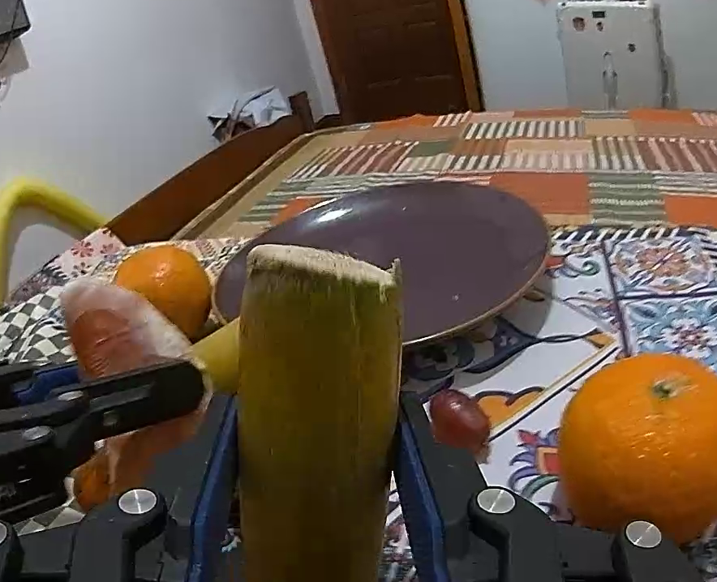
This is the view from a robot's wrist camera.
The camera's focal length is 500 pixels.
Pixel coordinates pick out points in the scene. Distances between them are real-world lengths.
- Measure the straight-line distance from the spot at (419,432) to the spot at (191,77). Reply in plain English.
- Between the spot at (419,432) and the spot at (191,77), the distance is 206 cm.
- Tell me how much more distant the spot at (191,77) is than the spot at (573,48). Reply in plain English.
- The depth of the spot at (191,77) minus the depth of the spot at (573,48) comes out to 37 cm.
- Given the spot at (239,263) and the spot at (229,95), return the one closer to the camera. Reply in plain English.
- Depth-wise, of the spot at (239,263) and the spot at (229,95), the nearer is the spot at (239,263).
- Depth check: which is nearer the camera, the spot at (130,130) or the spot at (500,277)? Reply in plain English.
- Of the spot at (130,130) and the spot at (500,277), nearest the camera position is the spot at (500,277).
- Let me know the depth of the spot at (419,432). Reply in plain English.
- The distance between the camera and the spot at (419,432) comes out to 10 cm.
